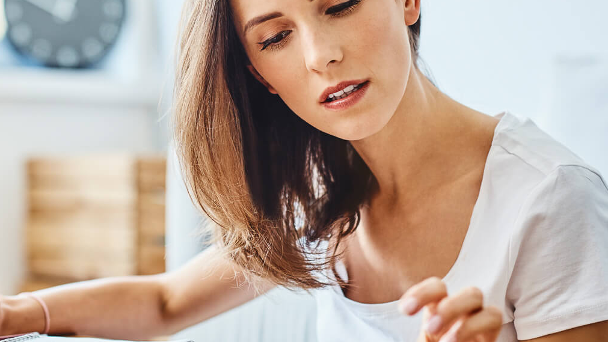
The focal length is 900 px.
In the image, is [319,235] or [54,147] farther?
[54,147]

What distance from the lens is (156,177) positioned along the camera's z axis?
2707 mm

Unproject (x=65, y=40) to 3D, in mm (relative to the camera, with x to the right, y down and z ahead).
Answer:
(-865, -473, 3196)

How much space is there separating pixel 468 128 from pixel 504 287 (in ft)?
0.71

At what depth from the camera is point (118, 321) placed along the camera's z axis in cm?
107

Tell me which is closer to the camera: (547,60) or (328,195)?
(328,195)

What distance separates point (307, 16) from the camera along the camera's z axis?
0.90m

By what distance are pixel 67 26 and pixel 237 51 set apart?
2.35 metres

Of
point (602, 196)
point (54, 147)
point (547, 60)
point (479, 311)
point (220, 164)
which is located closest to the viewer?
point (479, 311)

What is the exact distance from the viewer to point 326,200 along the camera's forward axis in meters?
1.14

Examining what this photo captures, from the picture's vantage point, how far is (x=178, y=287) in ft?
3.78

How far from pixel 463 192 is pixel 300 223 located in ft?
0.77

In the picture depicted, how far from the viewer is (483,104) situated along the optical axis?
8.02ft

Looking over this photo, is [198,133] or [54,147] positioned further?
[54,147]

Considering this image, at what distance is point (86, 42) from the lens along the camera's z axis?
324cm

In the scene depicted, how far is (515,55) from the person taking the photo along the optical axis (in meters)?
2.36

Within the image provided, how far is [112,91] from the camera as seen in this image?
3.23 meters

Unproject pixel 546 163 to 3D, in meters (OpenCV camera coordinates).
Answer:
(0.24, -0.01, 0.91)

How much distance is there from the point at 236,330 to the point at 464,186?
829 millimetres

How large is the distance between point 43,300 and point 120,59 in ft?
8.15

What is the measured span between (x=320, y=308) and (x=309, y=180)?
0.16 meters

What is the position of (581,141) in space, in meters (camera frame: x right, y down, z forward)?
(0.58, -0.06, 1.92)

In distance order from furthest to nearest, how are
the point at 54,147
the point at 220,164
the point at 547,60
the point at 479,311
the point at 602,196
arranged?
the point at 54,147
the point at 547,60
the point at 220,164
the point at 602,196
the point at 479,311
